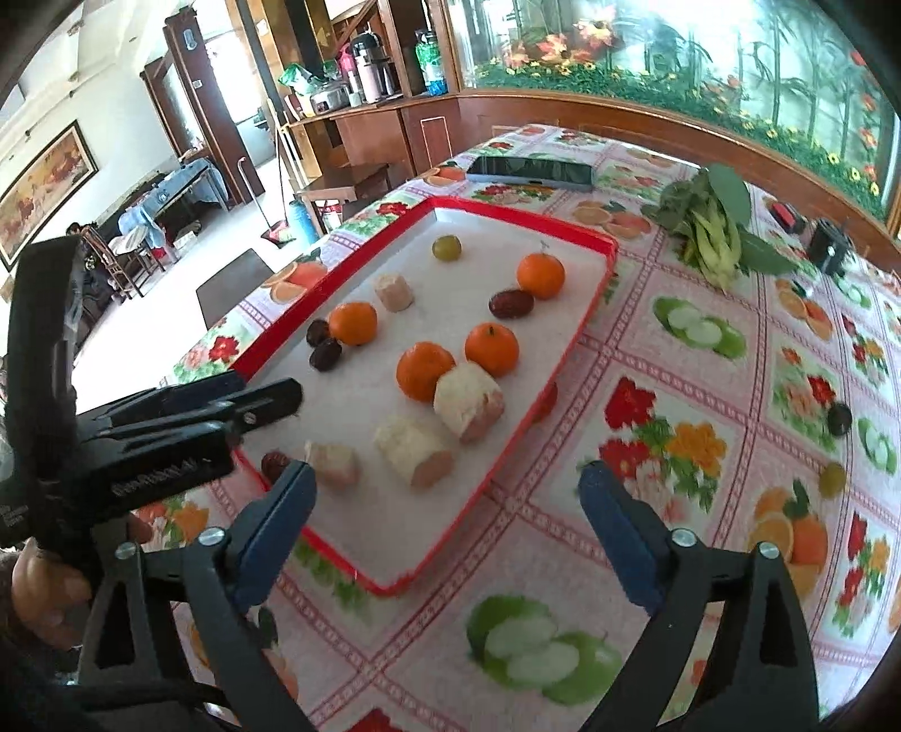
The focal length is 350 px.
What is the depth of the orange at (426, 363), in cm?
20.8
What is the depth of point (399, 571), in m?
0.159
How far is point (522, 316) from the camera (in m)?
0.248
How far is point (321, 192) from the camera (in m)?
1.290
